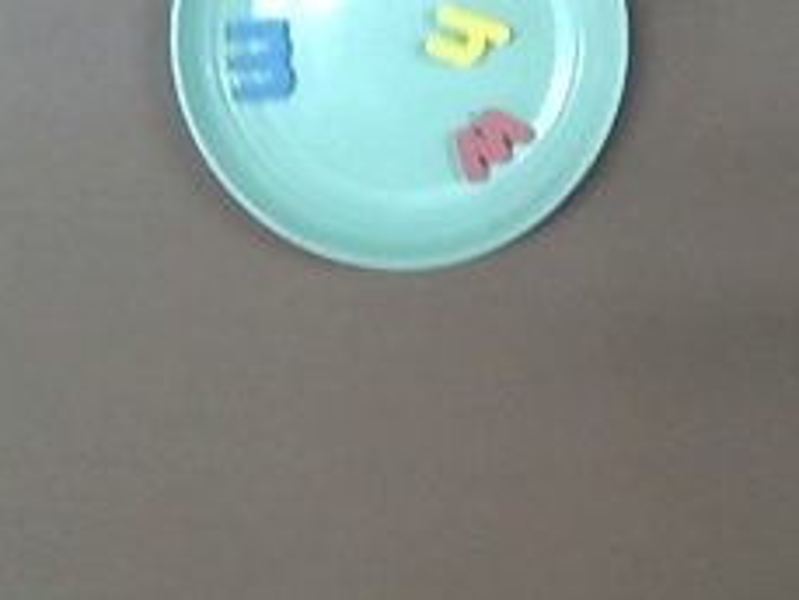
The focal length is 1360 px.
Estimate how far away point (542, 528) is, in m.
0.640
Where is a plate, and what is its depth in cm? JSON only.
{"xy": [396, 19], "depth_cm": 60.6}
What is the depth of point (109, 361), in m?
0.630
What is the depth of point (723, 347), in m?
0.631
